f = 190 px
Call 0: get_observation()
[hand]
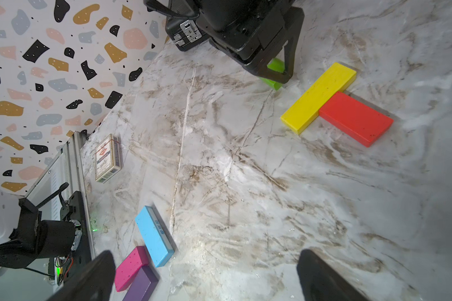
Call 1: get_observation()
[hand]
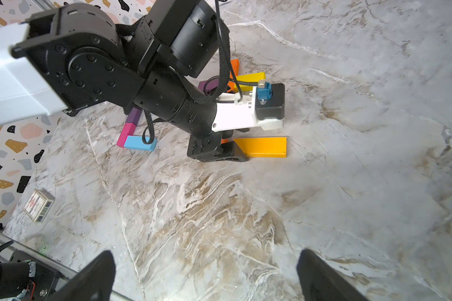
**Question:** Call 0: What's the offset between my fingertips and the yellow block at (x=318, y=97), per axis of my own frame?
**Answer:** 132 millimetres to the right / 42 millimetres up / 169 millimetres forward

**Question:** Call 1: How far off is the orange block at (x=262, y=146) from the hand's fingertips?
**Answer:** around 247 millimetres

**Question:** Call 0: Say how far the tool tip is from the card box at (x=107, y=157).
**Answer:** around 382 millimetres

